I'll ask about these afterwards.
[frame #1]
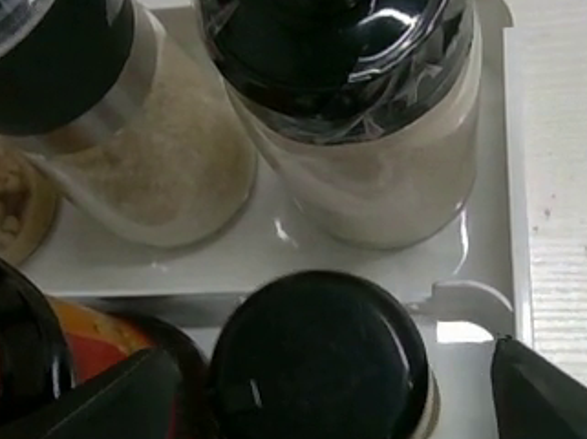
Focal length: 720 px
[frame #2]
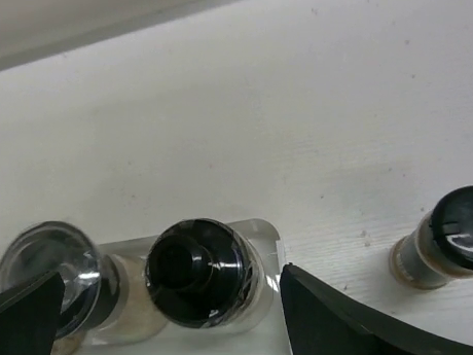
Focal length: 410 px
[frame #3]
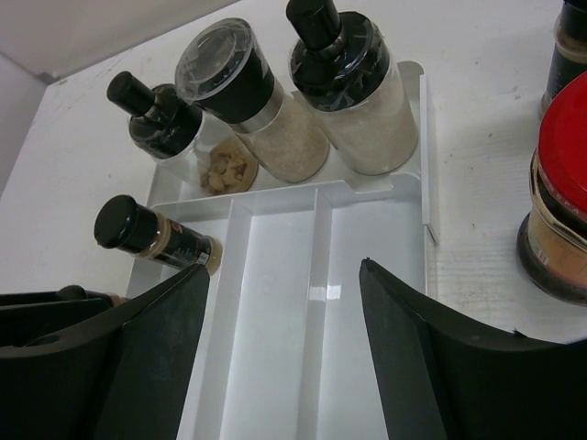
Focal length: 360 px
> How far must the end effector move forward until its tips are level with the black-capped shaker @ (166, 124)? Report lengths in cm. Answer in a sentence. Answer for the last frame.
The approach-axis offset between the TCP and the black-capped shaker @ (166, 124) is 14.9 cm.
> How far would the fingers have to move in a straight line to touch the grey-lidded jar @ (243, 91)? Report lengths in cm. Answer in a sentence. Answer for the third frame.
The distance separating the grey-lidded jar @ (243, 91) from the fingertips is 13.2 cm.
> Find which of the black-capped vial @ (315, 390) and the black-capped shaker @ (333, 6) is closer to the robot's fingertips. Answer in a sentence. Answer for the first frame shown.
The fingertips lie closer to one of the black-capped vial @ (315, 390) and the black-capped shaker @ (333, 6): the black-capped vial.
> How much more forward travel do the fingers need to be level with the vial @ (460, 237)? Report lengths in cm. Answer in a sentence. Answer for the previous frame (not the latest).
The forward offset of the vial @ (460, 237) from the gripper's fingertips along the tool axis is 3.3 cm.
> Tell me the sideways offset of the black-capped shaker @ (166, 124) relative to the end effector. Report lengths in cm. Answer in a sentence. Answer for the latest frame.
Taken left-right from the claw, the black-capped shaker @ (166, 124) is located 9.0 cm to the left.
